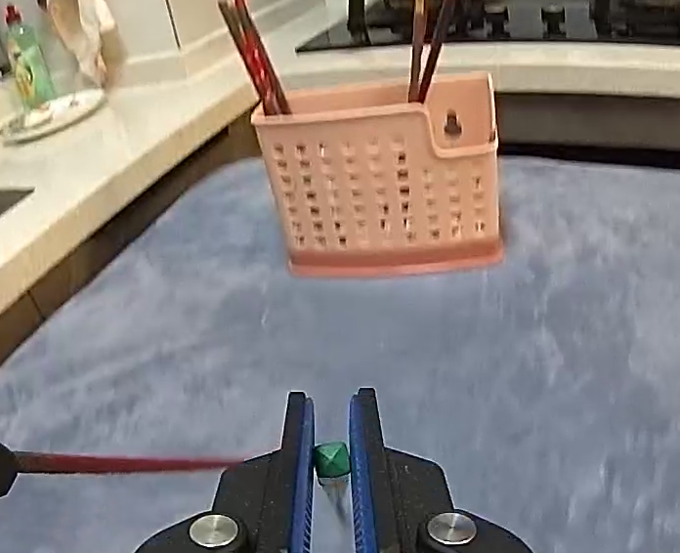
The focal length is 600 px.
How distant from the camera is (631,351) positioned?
1.279 feet

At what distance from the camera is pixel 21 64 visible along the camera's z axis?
1029 mm

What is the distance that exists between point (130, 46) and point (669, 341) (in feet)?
3.172

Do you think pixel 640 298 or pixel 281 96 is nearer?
pixel 640 298

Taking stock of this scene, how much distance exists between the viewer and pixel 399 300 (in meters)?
0.484

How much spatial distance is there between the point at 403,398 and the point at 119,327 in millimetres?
267

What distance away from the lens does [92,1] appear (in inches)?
35.26

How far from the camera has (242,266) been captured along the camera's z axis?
1.845ft

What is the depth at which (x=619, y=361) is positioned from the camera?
385 mm

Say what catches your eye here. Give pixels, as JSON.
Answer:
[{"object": "long green chopstick", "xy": [331, 459]}]

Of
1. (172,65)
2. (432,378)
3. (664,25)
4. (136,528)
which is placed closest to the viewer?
(136,528)

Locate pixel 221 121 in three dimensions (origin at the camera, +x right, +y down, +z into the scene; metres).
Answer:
(-0.172, -0.224, 0.848)

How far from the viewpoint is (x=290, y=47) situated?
1.040 meters

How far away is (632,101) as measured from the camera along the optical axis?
0.731 m

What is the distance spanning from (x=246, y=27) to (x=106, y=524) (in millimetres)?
395

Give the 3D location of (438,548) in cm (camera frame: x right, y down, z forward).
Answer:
(1.3, 3.5, 7.2)

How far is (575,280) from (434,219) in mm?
126

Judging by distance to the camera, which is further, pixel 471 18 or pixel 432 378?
pixel 471 18
